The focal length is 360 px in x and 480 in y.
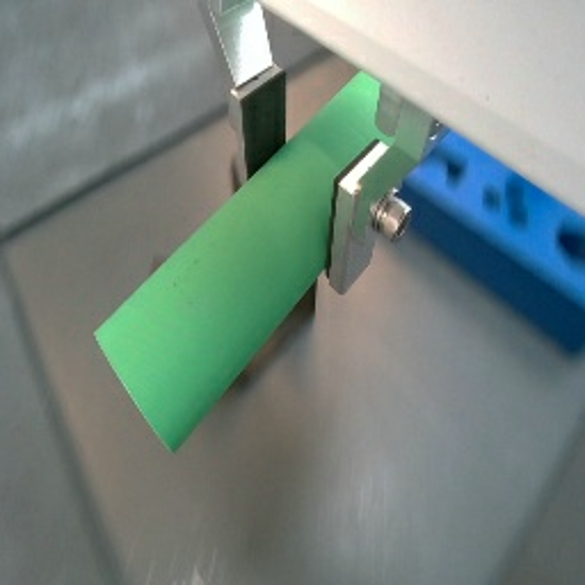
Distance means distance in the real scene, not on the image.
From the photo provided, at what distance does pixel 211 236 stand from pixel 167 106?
423 mm

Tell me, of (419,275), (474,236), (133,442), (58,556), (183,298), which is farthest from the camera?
(419,275)

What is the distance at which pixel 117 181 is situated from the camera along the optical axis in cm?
45.3

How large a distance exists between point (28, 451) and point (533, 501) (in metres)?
0.387

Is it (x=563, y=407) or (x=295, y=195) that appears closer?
(x=295, y=195)

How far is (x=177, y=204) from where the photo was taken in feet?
1.414

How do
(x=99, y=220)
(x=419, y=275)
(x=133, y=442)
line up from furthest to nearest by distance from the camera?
(x=99, y=220)
(x=419, y=275)
(x=133, y=442)

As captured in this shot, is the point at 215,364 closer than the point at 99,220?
Yes

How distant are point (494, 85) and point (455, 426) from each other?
29.0 centimetres

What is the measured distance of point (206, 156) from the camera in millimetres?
474

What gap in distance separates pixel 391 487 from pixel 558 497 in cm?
12.1

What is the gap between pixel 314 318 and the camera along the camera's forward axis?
13.82 inches

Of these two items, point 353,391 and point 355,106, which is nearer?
point 355,106

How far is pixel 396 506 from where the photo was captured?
0.890ft

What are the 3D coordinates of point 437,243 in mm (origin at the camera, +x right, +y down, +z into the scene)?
(163, -39, 381)

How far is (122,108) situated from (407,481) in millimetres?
458

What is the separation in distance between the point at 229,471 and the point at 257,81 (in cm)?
23.1

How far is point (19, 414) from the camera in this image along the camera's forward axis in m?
0.283

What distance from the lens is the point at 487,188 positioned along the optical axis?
1.190 feet

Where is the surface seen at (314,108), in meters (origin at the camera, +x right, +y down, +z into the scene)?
(0.041, -0.202, 0.521)

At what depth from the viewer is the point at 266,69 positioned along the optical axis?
0.131 meters

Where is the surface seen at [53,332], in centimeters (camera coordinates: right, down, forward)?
(-22.9, 3.0, 34.8)

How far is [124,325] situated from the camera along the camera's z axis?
4.22 inches
